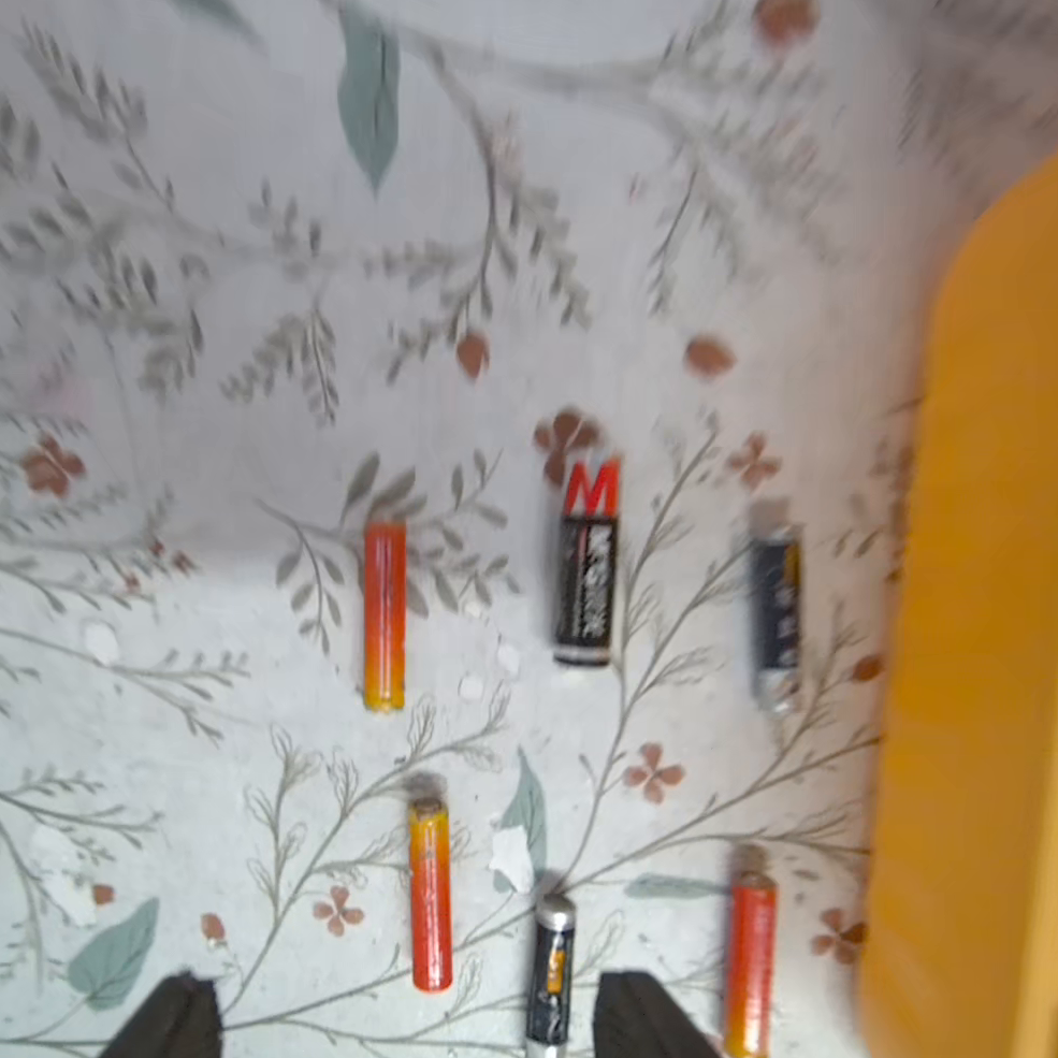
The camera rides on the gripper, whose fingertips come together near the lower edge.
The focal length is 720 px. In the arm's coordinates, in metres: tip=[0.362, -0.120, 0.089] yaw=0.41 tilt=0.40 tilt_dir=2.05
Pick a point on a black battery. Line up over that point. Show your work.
Black battery: at (549, 985)
Spot straight below the gripper: (438, 789)
Offset right in the image ≈ 0.028 m
Offset up in the image ≈ -0.046 m
Image right, in the arm's axes = (cos(yaw), sin(yaw)) = (cos(0.41), sin(0.41)) = (0.917, 0.399)
Image up, in the arm's axes = (-sin(yaw), cos(yaw)) = (-0.399, 0.917)
Move = offset right × image right + offset up × image up = 0.028 × (0.917, 0.399) + (-0.046) × (-0.399, 0.917) = (0.044, -0.031) m
Goal = tip + move = (0.362, -0.120) + (0.044, -0.031) = (0.406, -0.151) m
Distance to move = √(0.044² + (-0.031)²) = 0.054 m
Lined up before moving (within 0.02 m)? 0.054 ≥ 0.02, so no
